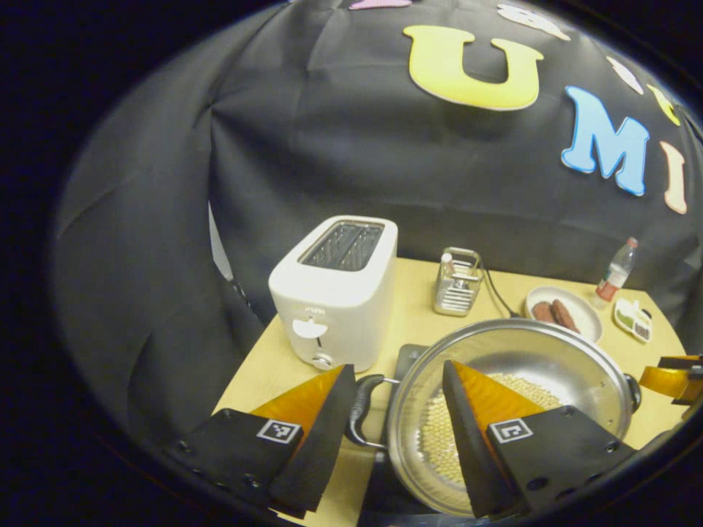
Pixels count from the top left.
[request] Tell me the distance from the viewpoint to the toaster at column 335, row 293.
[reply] 24 centimeters
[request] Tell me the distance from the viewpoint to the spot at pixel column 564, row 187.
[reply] 37 centimeters
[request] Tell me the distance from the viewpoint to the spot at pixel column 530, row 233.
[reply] 46 centimeters
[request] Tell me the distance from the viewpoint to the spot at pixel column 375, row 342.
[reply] 30 centimeters
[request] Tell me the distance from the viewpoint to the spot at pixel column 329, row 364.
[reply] 30 centimeters
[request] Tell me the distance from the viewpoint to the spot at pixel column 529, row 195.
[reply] 42 centimeters
